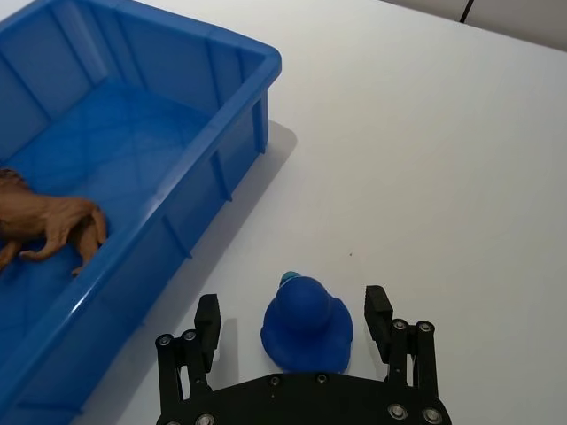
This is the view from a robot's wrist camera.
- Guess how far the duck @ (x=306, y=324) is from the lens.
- 15.8 cm
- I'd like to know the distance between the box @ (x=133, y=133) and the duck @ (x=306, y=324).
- 19.9 cm
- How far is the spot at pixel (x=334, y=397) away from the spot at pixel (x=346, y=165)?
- 18.0 cm
